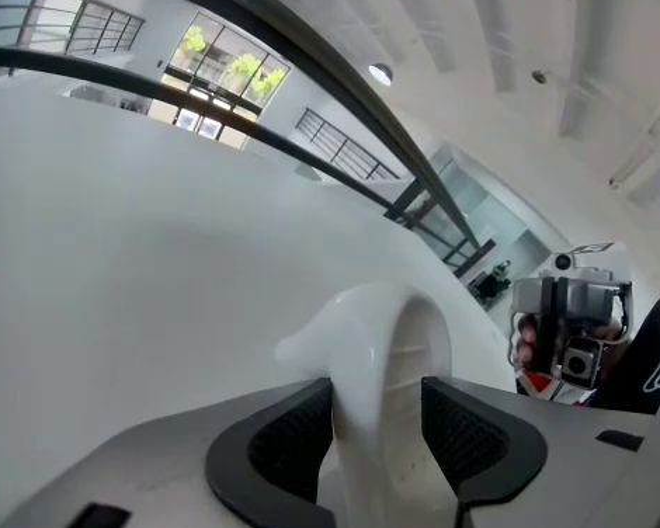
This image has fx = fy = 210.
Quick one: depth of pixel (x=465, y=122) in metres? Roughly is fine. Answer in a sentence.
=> I'd estimate 3.4 metres.
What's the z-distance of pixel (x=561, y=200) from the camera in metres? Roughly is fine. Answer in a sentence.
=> I'd say 2.3 metres.
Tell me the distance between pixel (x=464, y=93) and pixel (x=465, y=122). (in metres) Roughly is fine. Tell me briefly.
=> About 0.8 metres apart.
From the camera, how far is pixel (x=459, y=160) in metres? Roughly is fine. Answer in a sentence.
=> It's 4.7 metres away.
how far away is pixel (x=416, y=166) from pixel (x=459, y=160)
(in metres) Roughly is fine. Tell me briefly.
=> approx 5.5 metres
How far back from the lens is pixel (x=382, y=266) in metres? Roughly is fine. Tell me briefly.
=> Somewhere near 0.4 metres.
